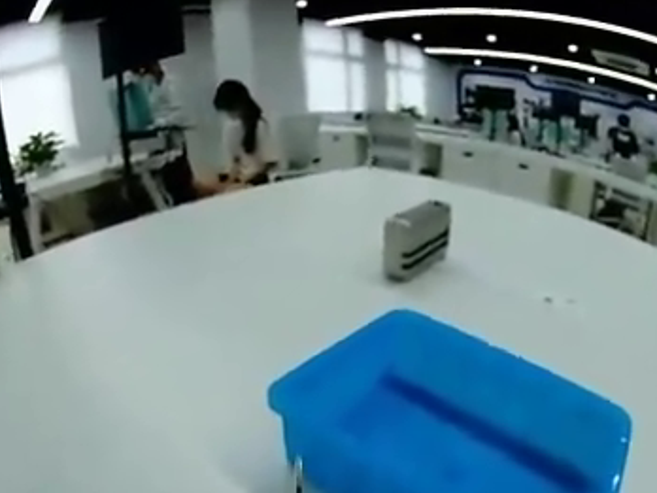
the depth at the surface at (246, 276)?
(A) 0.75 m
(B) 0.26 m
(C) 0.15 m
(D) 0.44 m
(D)
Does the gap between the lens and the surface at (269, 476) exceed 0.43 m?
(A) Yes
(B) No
(B)
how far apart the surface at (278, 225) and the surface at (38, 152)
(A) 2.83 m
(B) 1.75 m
(A)
